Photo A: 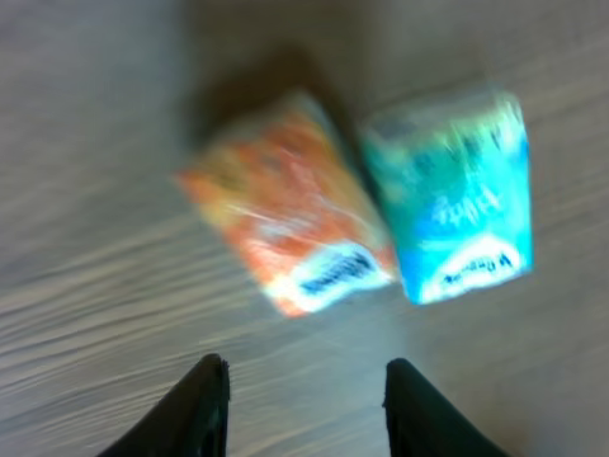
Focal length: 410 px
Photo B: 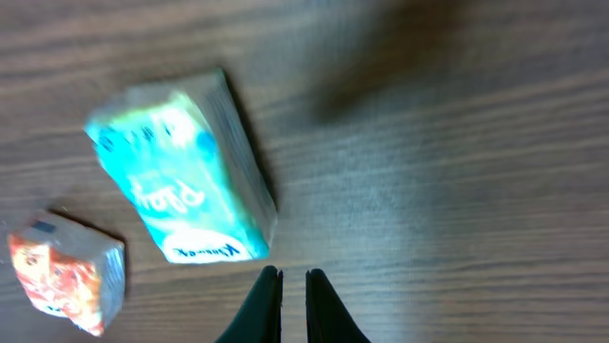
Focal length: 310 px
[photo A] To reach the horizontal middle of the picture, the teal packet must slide left.
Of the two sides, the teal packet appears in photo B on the left.
